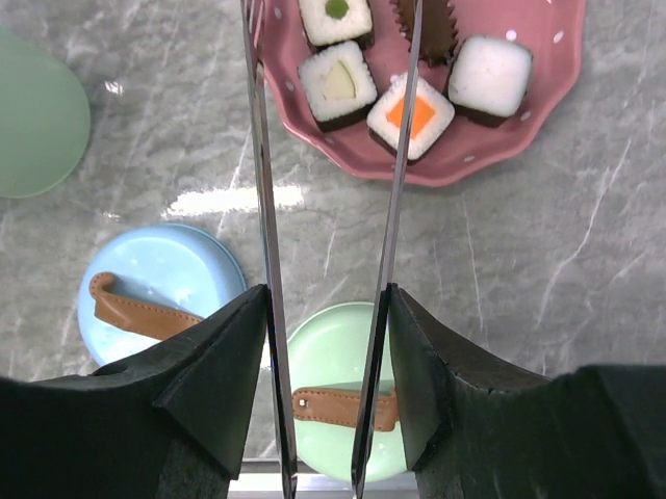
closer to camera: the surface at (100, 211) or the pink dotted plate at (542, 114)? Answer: The pink dotted plate at (542, 114) is nearer the lens.
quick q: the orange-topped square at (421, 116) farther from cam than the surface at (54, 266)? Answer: No.
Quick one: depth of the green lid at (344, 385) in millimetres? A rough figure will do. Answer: The depth is 244mm.
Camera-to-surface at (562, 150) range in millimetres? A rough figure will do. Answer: The surface at (562, 150) sits about 259mm away.
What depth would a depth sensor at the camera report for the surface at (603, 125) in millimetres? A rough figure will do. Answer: Around 257mm.
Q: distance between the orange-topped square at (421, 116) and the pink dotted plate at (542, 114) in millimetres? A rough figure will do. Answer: It's about 72mm.
